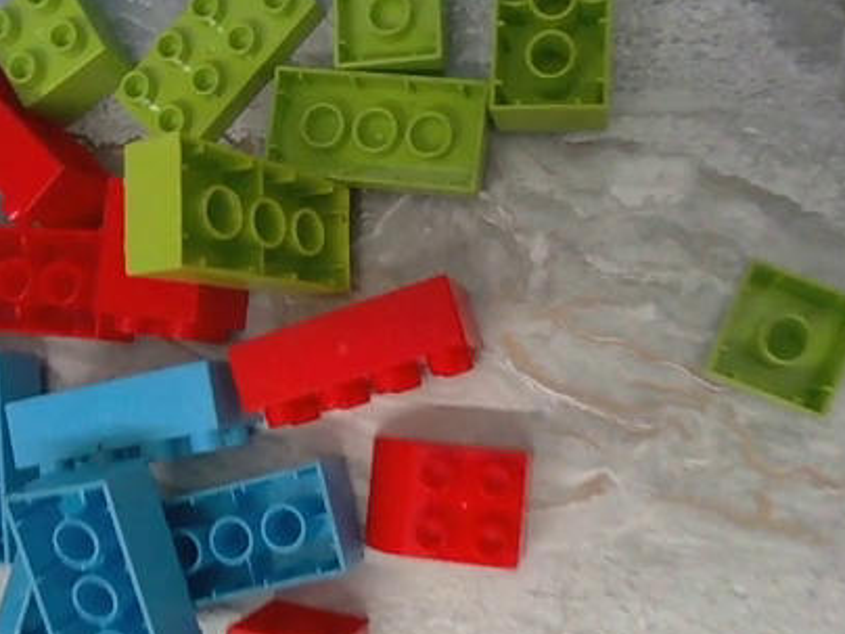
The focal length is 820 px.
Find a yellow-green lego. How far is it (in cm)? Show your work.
Location: (245, 21)
Endpoints: (179, 18), (259, 88)
Size in the image = sqrt((259 - 179)^2 + (88 - 18)^2) = 106 px
Actual size: about 3.4 cm
Depth = focal length * actual size / size in the image = 820 * 3.4 / 106 = 26.3 cm
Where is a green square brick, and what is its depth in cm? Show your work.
Location: (789, 335)
Endpoints: (766, 393), (810, 280)
Size in the image = sqrt((810 - 766)^2 + (393 - 280)^2) = 121 px
Actual size: about 3.0 cm
Depth = focal length * actual size / size in the image = 820 * 3.0 / 121 = 20.3 cm
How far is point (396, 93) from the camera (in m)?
0.24
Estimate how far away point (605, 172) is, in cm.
23.6
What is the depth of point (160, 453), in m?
0.23
